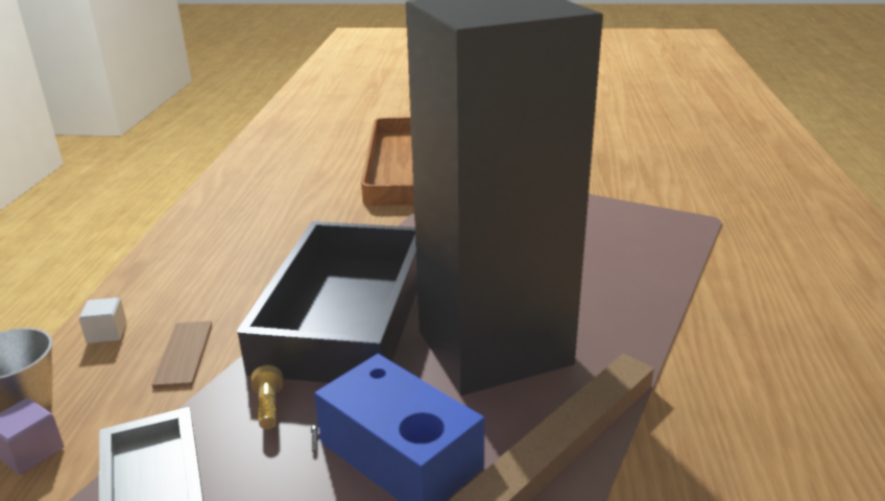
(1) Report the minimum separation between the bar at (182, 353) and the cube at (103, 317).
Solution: Approx. 3.5 centimetres
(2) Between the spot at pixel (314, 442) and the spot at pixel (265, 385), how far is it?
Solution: Approx. 5.2 centimetres
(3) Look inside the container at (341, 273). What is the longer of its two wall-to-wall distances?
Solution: Approx. 14.2 centimetres
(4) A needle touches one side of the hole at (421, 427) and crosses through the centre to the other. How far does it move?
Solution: Approx. 2.4 centimetres
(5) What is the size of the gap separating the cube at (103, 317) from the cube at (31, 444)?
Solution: Approx. 8.6 centimetres
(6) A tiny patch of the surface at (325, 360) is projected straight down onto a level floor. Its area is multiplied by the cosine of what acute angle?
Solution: Approx. 90 deg
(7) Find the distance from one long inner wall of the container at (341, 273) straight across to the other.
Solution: Approx. 8.1 centimetres
